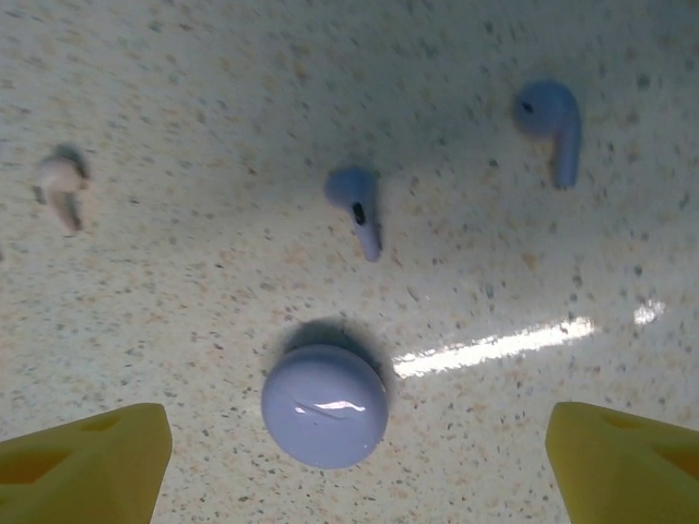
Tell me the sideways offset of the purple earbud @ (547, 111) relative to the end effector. right 5.5 cm
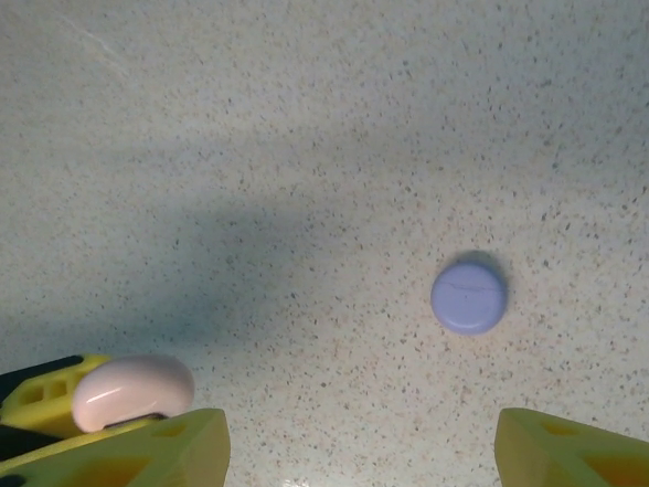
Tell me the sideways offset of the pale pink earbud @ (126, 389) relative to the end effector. left 9.7 cm
